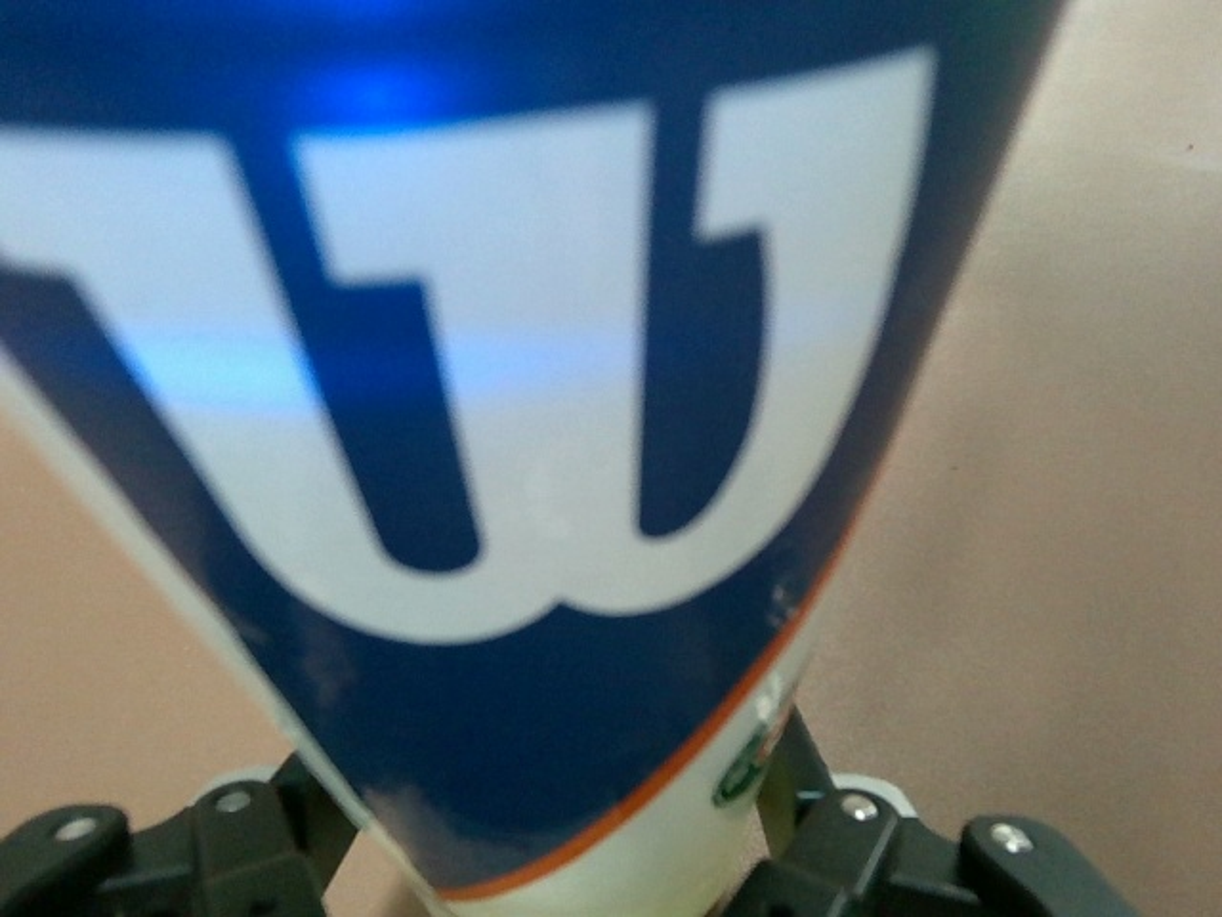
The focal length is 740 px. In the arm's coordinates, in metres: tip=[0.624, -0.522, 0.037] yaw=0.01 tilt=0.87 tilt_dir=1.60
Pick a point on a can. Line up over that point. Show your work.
Can: pixel (518, 438)
Where the gripper would land: (581, 802)
Error right in the image: about 0.007 m (measured in the arm's xy plane; from this camera angle, the point appears left of the landing spot)
Error up in the image: about -0.026 m (measured in the arm's xy plane; from this camera angle, the point appears above the landing spot)
Image right, in the arm's axes = (cos(yaw), sin(yaw)) = (cos(0.01), sin(0.01)) = (1.000, 0.010)
Image up, in the arm's axes = (-sin(yaw), cos(yaw)) = (-0.010, 1.000)
Move = error right * image right + error up * image up = 0.007 * (1.000, 0.010) + (-0.026) * (-0.010, 1.000) = (0.007, -0.026) m
New position = tip + move = (0.624, -0.522) + (0.007, -0.026) = (0.631, -0.548) m
Distance to move = sqrt(0.007^2 + (-0.026)^2) = 0.027 m
Lined up already (within 0.02 m)? 0.027 >= 0.02, so no
